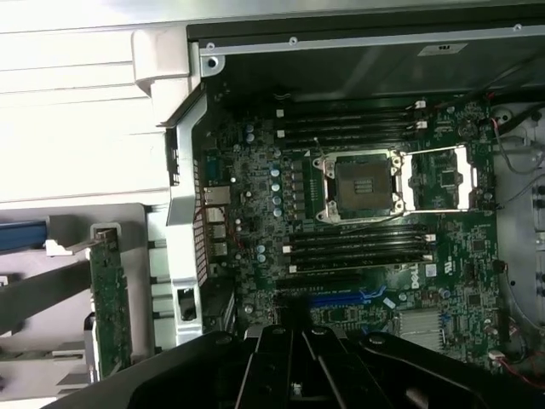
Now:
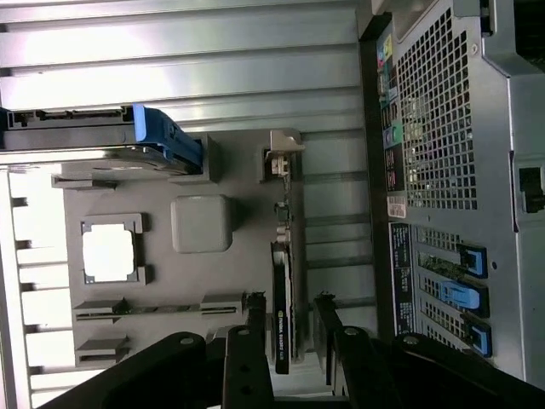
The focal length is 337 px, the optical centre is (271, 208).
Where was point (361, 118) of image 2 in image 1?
hidden
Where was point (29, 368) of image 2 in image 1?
out of view
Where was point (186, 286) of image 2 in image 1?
[51, 334]
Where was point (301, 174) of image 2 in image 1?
[146, 240]
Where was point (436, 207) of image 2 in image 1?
hidden
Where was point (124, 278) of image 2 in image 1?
out of view
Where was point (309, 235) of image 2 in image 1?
[155, 290]
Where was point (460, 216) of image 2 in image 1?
hidden
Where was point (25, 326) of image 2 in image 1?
out of view
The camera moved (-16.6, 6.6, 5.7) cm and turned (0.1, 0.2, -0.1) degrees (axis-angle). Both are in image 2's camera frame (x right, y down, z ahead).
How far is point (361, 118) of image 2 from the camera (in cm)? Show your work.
Match in image 1: hidden, so can't triangulate
Estimated depth ≈ 30.9 cm
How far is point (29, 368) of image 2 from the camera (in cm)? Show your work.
Match in image 1: out of view, so can't triangulate
Estimated depth ≈ 31.8 cm
